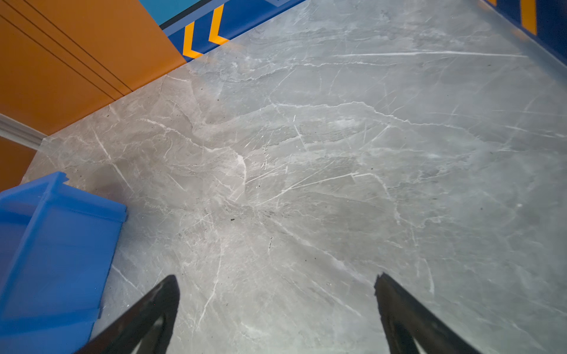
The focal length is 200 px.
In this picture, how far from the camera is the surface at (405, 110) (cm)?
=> From where the picture was taken, the surface at (405, 110) is about 25.4cm away.
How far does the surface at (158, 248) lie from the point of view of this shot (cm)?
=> The surface at (158, 248) has a depth from the camera of 30.6cm.
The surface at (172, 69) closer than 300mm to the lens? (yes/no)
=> No
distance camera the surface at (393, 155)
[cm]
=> From where the picture was taken, the surface at (393, 155) is about 23.7cm away.
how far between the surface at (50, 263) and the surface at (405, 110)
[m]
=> The surface at (50, 263) and the surface at (405, 110) sit about 0.491m from each other.
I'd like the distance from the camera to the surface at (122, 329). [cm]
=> The surface at (122, 329) lies at roughly 6.4cm from the camera.
